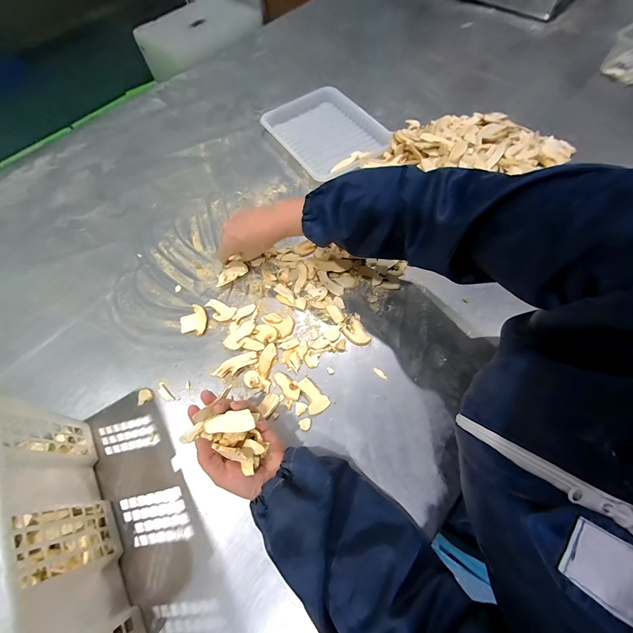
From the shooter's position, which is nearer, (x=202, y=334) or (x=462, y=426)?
(x=462, y=426)

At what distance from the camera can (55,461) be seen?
0.308 m

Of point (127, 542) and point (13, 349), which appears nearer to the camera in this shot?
point (127, 542)

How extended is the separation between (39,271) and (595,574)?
2.518 feet

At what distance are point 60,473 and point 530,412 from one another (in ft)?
1.515

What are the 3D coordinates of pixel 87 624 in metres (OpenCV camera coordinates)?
(-0.200, 0.269, 0.251)

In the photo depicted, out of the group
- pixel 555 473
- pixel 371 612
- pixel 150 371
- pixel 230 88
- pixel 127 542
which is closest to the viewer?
pixel 555 473

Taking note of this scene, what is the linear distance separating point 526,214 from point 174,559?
0.505 meters

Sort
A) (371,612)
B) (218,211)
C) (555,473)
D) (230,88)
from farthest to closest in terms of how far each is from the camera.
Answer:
(230,88) > (218,211) > (371,612) > (555,473)

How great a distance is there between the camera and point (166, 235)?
54.2cm

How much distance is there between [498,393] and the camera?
0.837 ft

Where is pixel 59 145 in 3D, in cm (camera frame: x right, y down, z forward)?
(-60.6, -40.2, 67.8)

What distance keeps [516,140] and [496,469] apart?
643 mm

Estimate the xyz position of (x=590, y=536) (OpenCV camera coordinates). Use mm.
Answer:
(128, 103, 135)

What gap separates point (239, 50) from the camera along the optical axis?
2.773 ft

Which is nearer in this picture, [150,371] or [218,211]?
[150,371]

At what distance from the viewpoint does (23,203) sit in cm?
60.1

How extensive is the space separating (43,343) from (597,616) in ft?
2.117

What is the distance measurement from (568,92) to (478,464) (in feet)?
3.016

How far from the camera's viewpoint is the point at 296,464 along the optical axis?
12.57 inches

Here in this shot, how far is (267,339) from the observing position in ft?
1.423

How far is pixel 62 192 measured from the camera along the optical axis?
0.610 m

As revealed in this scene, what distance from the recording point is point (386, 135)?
61.3 cm
